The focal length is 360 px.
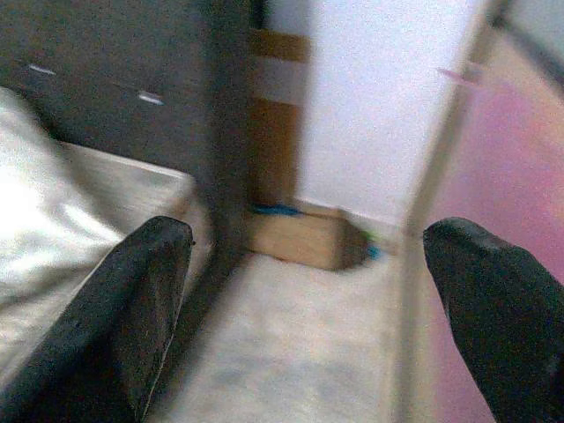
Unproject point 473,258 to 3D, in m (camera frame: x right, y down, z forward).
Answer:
(0.042, 0.011, 0.079)

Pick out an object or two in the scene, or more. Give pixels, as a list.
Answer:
- box (304, 239)

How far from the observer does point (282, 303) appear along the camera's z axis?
987mm

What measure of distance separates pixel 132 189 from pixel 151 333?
0.684 m

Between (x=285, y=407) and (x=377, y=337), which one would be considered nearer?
(x=285, y=407)

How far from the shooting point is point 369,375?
847 millimetres

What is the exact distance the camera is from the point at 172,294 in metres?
0.089

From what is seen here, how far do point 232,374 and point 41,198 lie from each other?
1.889 ft

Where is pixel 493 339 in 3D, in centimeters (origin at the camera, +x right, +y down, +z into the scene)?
(4.3, 2.7, 7.4)

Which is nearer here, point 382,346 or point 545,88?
point 545,88

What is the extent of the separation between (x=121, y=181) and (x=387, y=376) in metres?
0.735

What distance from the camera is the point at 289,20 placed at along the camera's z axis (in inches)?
36.33

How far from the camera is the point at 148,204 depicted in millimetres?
676

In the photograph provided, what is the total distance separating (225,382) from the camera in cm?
82.0

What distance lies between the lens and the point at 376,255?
3.793ft

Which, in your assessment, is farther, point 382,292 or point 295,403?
point 382,292

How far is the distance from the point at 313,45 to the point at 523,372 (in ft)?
3.246

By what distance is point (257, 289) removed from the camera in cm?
101.7
